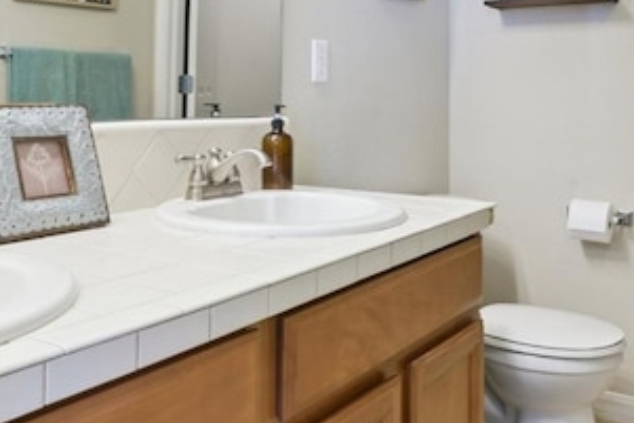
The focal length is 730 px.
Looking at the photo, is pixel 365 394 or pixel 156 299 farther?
pixel 365 394

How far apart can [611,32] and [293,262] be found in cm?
177

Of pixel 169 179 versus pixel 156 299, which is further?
pixel 169 179

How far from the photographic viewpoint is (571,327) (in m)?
2.13

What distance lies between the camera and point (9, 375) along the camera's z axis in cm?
68

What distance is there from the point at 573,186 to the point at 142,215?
5.33ft

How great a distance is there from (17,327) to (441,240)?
0.92 m

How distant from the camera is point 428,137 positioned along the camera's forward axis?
2611mm

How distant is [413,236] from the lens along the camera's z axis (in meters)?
1.36

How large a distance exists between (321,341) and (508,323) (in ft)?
3.84

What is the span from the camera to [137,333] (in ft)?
2.63

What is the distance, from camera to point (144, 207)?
1.56 m

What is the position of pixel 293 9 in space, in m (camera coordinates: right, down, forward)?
(-0.06, -0.56, 1.97)

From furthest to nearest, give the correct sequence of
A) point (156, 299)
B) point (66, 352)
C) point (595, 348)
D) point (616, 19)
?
1. point (616, 19)
2. point (595, 348)
3. point (156, 299)
4. point (66, 352)

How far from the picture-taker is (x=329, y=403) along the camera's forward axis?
1.20 m

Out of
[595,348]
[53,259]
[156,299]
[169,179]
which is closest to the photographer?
[156,299]

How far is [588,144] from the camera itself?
8.12 feet

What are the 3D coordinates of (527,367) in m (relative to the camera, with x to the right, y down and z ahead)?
(0.56, 0.41, 2.01)

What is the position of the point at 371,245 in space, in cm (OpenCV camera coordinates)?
(9, 5, 125)

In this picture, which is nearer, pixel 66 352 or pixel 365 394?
pixel 66 352

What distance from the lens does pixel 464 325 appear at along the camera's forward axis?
1.65 m

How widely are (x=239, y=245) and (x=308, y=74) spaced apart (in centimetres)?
92

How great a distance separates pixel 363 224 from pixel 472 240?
411 mm
